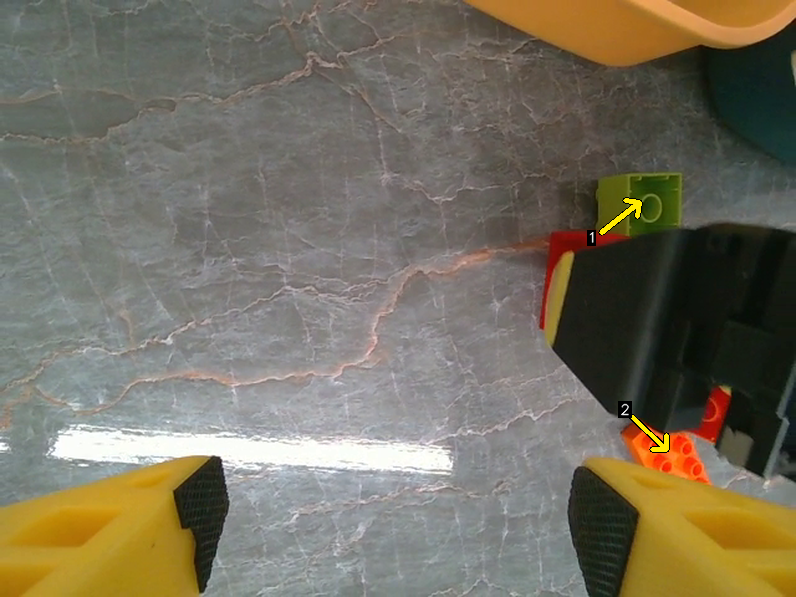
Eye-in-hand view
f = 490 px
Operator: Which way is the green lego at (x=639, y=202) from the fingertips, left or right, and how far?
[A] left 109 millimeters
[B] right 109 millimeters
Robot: B
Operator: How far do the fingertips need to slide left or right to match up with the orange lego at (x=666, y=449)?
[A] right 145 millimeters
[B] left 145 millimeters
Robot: A
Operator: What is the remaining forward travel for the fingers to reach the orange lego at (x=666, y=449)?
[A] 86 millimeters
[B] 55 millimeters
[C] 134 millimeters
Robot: C
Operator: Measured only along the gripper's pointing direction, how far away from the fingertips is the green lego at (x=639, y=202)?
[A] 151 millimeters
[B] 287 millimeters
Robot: A
